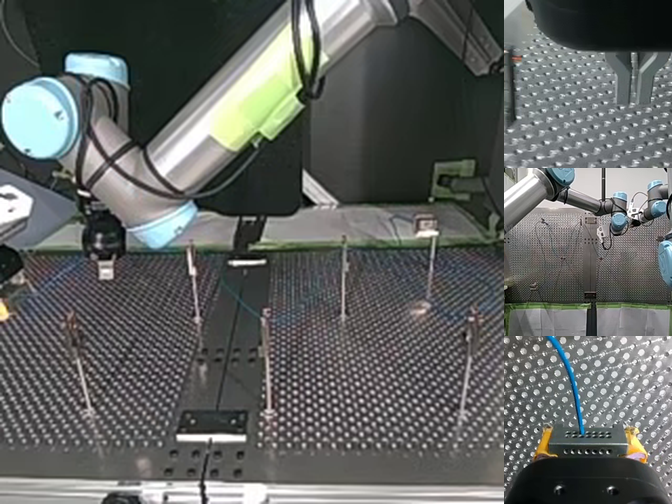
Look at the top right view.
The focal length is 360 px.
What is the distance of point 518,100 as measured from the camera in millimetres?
407

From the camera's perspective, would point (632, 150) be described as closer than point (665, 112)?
Yes

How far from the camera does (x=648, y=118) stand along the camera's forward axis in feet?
1.332

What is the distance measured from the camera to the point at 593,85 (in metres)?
0.439

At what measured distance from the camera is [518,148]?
14.07 inches

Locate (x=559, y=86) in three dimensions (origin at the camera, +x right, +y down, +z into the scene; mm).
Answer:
(-34, 3, 432)

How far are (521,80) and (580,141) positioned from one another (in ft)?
0.376

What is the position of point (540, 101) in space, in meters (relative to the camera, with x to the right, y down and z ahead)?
(-0.053, 0.020, 0.410)

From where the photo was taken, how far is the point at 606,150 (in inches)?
14.40

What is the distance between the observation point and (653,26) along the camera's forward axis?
8.7 cm

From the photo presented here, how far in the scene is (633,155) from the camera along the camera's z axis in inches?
14.36

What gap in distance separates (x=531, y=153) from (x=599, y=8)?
29.0 cm

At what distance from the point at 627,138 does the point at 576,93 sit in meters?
0.085

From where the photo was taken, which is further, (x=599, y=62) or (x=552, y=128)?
(x=599, y=62)

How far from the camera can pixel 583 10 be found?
0.084 meters

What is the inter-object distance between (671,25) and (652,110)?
336mm

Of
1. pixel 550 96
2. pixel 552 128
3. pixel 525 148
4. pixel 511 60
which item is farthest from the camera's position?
pixel 550 96

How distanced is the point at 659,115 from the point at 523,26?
9.42 inches

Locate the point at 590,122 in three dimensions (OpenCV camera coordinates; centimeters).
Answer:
(0.3, 4.3, 39.2)

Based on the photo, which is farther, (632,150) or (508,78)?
(632,150)

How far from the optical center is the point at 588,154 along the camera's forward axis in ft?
1.182

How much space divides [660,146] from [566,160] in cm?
10.1

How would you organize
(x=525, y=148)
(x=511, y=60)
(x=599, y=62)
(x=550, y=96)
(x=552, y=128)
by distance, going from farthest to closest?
(x=599, y=62)
(x=550, y=96)
(x=552, y=128)
(x=525, y=148)
(x=511, y=60)
